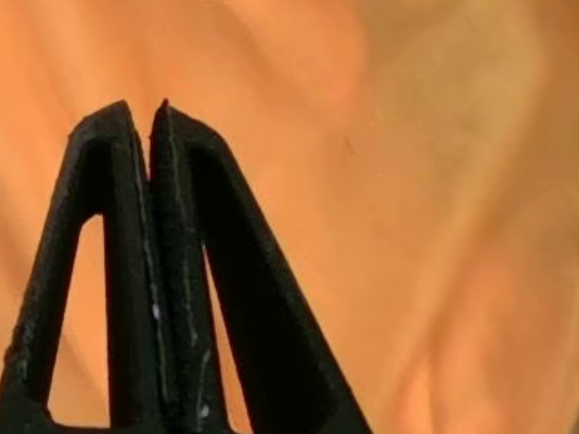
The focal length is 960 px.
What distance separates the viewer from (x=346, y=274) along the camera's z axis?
25.3cm

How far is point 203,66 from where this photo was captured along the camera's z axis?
0.800 feet

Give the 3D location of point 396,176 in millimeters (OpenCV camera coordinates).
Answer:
(24, -10, 240)

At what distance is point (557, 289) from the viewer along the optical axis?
23.5 centimetres

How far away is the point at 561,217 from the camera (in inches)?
9.33

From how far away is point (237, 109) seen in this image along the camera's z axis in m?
0.247

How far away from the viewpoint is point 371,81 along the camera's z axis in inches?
9.31

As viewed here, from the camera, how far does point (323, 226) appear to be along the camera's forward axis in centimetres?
25.1

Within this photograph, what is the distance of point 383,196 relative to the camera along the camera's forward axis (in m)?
0.243

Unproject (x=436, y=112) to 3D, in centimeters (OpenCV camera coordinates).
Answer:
(3.2, -2.4, 23.2)

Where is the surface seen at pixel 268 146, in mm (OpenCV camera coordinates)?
(-6, -18, 249)

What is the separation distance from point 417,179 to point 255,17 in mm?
54

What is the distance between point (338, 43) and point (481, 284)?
0.067 metres

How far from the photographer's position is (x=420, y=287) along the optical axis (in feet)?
0.813

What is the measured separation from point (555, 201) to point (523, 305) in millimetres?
26
